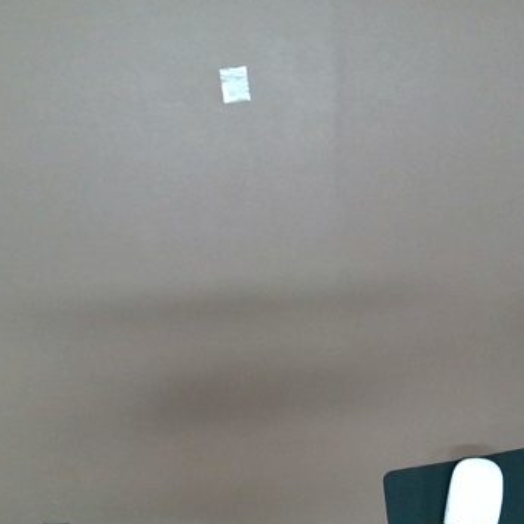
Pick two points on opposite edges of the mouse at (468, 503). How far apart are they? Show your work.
Physical size ≈ 6.3 cm
Edges: (446, 500), (502, 508)
Size in the image = sqrt((502 - 446)^2 + (508 - 500)^2) = 57 px
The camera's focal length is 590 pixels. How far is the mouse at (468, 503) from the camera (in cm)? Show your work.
Distance from the camera = focal length * physical size / size in the image = 590 * 6.3 / 57 = 65.2 cm
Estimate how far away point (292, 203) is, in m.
0.57
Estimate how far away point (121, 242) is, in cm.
56.5
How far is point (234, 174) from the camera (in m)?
0.56
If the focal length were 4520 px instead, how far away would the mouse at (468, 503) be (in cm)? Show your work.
Distance from the camera = focal length * physical size / size in the image = 4520 * 6.3 / 57 = 499.6 cm
